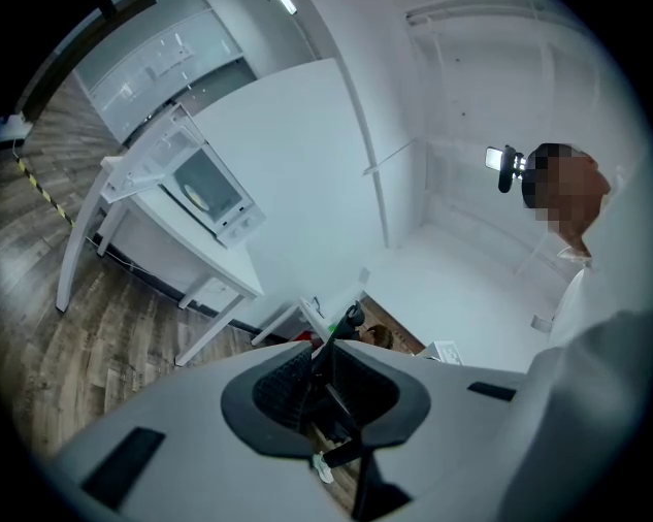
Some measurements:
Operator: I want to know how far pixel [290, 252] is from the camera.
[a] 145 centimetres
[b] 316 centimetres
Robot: [a] 145 centimetres
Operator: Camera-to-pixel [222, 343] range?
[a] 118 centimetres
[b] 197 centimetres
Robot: [a] 118 centimetres
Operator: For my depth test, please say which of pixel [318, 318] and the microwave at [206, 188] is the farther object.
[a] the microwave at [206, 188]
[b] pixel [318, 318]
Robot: [b] pixel [318, 318]
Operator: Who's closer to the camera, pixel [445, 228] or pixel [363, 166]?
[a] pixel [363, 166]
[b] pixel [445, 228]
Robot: [a] pixel [363, 166]
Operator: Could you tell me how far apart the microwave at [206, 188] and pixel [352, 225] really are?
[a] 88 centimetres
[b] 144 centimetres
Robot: [b] 144 centimetres
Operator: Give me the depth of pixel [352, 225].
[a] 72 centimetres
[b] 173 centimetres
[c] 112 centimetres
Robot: [b] 173 centimetres
